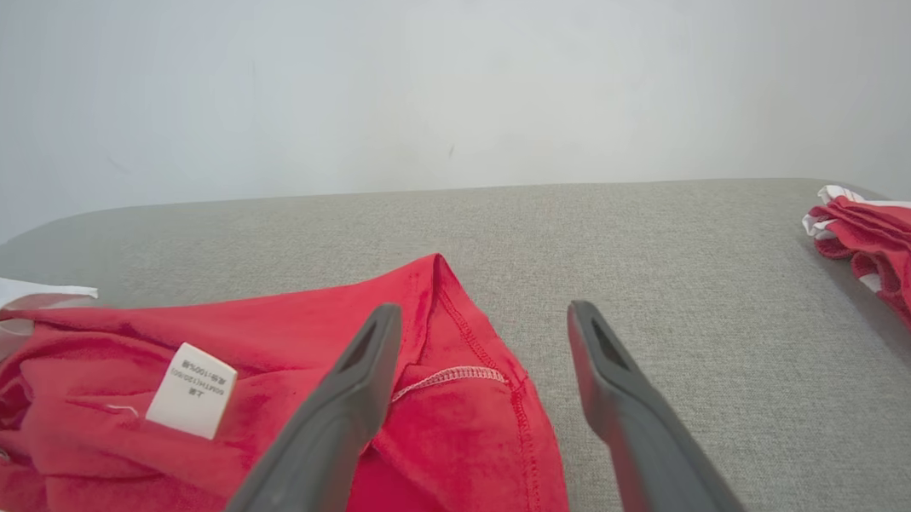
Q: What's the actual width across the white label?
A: 1 in.
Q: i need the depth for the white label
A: 6 in.
